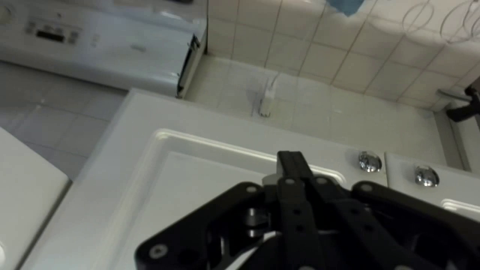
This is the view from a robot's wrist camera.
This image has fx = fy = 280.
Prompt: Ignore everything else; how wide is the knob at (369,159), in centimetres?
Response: Something like 2.8 cm.

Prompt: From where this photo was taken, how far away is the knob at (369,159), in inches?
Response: It's roughly 14.3 in from the lens.

